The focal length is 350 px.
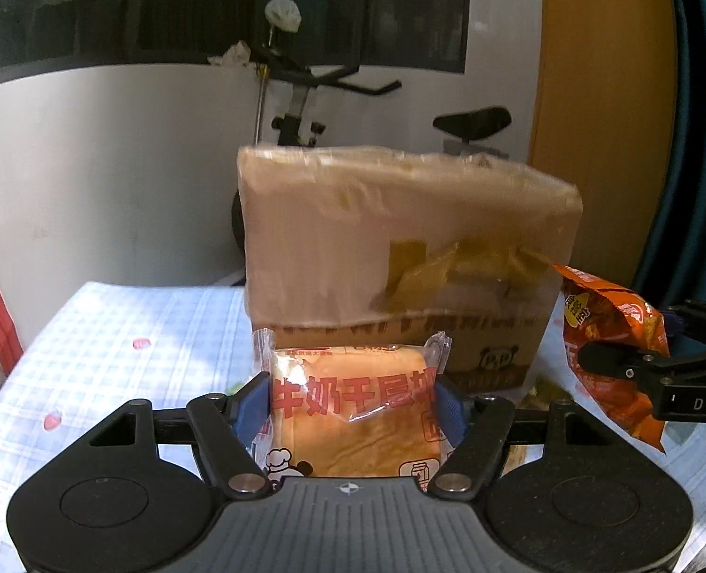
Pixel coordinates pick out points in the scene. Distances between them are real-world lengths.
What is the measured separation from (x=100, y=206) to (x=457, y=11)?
1.469m

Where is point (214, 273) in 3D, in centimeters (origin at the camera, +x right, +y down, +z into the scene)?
(-63.1, -6.3, 151.5)

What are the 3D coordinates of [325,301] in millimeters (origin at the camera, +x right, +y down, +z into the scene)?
(-21, 12, 275)

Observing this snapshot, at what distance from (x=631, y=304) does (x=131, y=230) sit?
134.4 cm

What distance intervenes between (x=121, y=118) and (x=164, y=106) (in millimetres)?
192

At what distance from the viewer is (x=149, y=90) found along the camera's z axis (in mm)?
952

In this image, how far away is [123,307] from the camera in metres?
0.460

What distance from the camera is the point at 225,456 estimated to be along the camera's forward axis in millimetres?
67

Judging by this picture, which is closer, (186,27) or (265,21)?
(186,27)

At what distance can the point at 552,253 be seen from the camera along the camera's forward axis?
28.2 centimetres

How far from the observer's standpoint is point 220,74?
47.86 inches

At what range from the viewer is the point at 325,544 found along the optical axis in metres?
0.044

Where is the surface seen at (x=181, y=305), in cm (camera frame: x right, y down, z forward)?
(-25.8, 2.8, 48.3)

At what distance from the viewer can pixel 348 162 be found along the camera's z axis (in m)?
0.230

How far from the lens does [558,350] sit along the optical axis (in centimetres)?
43.3

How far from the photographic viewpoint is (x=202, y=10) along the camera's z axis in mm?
1079

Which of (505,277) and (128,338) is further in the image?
(128,338)

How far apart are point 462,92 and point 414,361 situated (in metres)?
1.278

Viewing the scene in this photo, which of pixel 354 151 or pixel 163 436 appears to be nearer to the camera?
pixel 163 436

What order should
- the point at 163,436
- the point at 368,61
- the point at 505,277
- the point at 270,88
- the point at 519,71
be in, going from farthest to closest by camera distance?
the point at 270,88 > the point at 368,61 > the point at 519,71 > the point at 505,277 > the point at 163,436

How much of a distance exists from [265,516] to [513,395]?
370 mm

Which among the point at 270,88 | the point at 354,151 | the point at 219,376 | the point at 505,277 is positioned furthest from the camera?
the point at 270,88

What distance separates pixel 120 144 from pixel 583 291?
1.287 meters
